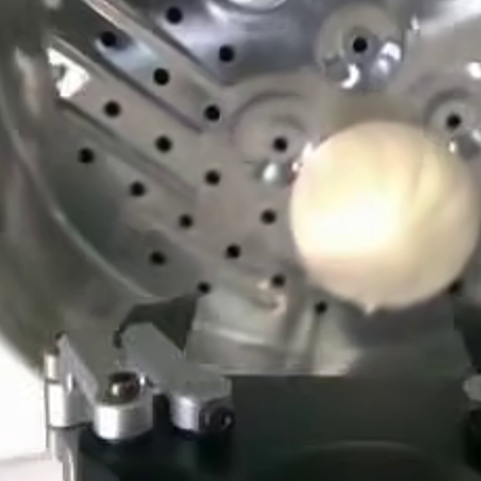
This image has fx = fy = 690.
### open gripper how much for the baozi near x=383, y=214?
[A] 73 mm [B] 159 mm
A

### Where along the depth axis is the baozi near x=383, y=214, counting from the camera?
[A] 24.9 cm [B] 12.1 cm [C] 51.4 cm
A

